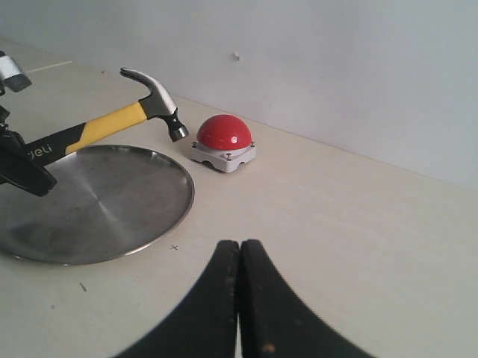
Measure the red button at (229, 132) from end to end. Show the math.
Actual size ≈ 8.6 cm
Edges: (198, 132), (250, 132)
Size in the image = 250 - 198 = 52 px
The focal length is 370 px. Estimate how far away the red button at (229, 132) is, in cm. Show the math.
Distance = focal length * actual size / size in the image = 370 * 8.6 / 52 = 61.2 cm
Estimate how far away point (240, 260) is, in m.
0.100
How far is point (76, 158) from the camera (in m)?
0.581
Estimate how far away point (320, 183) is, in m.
0.595
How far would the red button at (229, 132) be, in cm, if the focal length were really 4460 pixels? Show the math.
Distance = focal length * actual size / size in the image = 4460 * 8.6 / 52 = 737.6 cm
